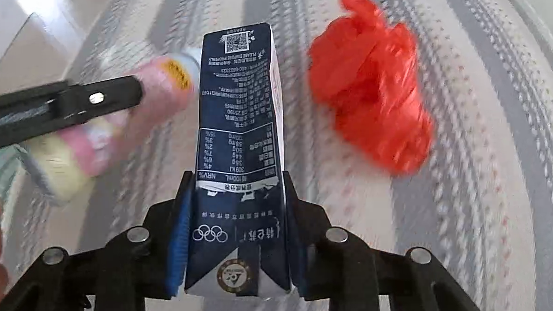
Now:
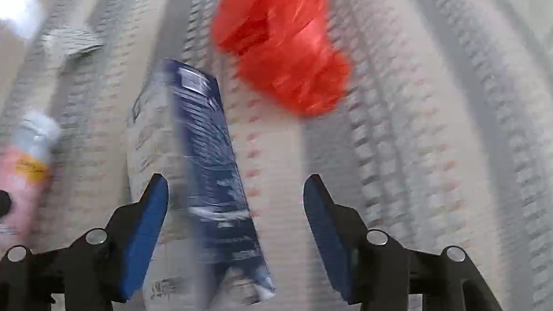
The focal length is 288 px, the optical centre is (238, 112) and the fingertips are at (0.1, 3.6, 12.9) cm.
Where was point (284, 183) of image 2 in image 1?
[375, 238]
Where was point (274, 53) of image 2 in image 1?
[383, 118]
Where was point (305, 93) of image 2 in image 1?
[399, 153]
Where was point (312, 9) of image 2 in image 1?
[413, 74]
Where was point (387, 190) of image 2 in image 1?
[458, 244]
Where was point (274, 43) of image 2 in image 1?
[384, 108]
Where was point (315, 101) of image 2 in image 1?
[406, 160]
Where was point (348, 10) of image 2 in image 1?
[427, 64]
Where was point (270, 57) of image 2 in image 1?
[379, 121]
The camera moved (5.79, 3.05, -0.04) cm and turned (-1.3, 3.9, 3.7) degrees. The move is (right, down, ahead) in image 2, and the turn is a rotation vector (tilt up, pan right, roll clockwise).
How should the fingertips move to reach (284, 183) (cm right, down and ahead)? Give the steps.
Match in image 1: (375, 238)
Lens distortion: too large to triangulate
Depth ~ 16.8 cm
Right of the camera ~ 2.8 cm
Down from the camera ~ 4.3 cm
Offset = (right, down, depth) - fingertips = (2.8, 4.3, 16.8) - (0.1, 3.6, 12.9) = (2.7, 0.7, 3.9) cm
Between the fingers? no
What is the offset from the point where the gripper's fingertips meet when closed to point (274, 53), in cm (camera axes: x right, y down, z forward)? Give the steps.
Match in image 1: (383, 118)
Lens distortion: too large to triangulate
Depth ~ 17.6 cm
Right of the camera = (x - centre x) * depth / focal length = (274 - 238) * 17.6 / 288 = 2.2 cm
Down from the camera = (y - centre y) * depth / focal length = (53 - 112) * 17.6 / 288 = -3.6 cm
Offset = (right, down, depth) - fingertips = (2.2, -3.6, 17.6) - (0.1, 3.6, 12.9) = (2.1, -7.2, 4.7) cm
Between the fingers? no
